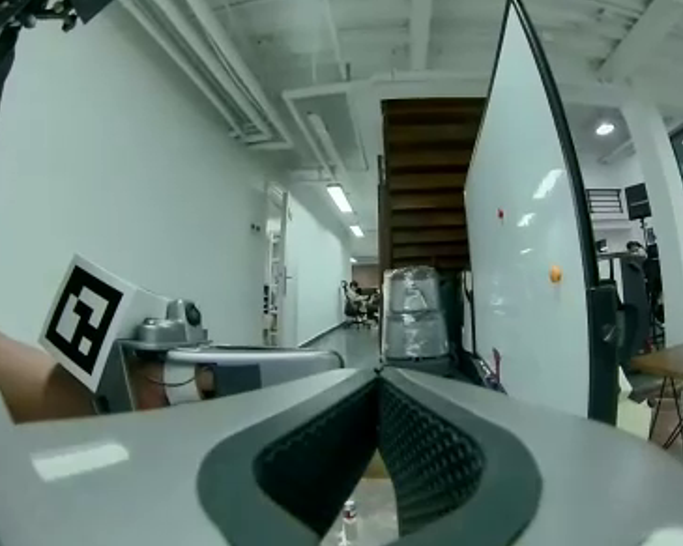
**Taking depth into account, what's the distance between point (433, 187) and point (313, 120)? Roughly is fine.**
~4 ft

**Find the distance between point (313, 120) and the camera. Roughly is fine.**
~7 ft

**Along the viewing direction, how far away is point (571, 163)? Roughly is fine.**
~1 ft

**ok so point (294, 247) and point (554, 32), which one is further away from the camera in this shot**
Point (294, 247)

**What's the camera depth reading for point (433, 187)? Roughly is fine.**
~9 ft

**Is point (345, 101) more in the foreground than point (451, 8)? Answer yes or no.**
No

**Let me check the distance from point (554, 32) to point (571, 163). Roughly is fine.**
~7 ft

